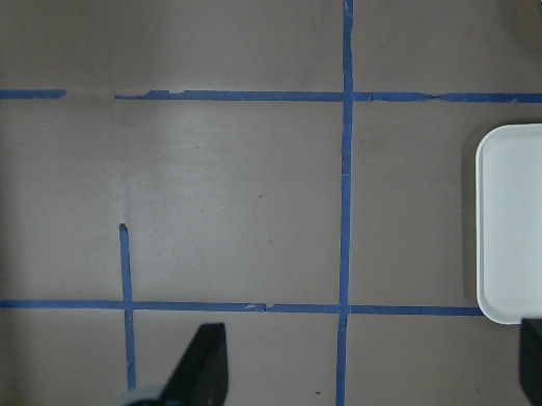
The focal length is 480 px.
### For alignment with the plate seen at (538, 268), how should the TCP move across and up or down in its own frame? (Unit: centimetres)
21.2 right, then 10.7 down

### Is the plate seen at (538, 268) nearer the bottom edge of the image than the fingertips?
no

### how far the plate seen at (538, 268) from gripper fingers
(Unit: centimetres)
43.6

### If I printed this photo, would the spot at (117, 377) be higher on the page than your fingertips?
no

